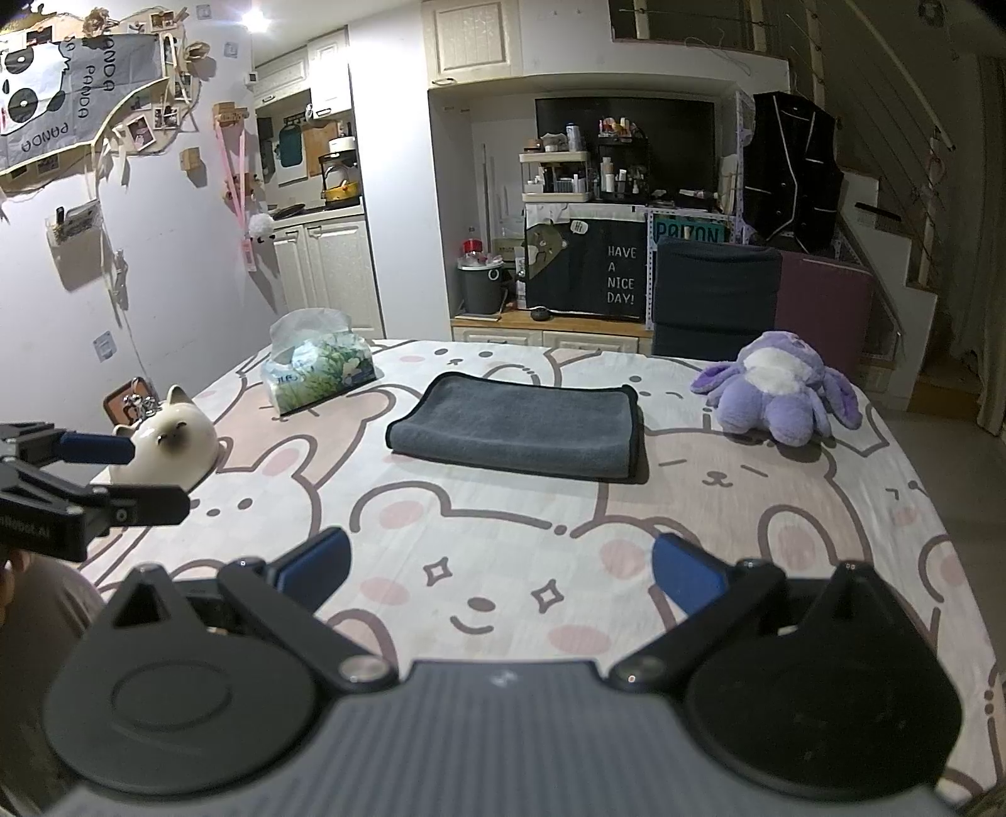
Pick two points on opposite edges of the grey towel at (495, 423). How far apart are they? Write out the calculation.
Physical span ≈ 29.7 cm
Opposite edges: (405, 417), (640, 434)
Span in pixels = √((640 - 405)² + (434 - 417)²) = 236 px
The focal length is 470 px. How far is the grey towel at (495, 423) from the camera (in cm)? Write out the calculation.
Distance = focal length · physical span / span in pixels = 470 · 29.7 / 236 = 59.1 cm
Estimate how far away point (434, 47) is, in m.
1.645
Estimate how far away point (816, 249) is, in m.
1.644
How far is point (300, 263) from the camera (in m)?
2.542
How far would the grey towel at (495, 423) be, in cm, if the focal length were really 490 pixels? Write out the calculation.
Distance = focal length · physical span / span in pixels = 490 · 29.7 / 236 = 61.7 cm
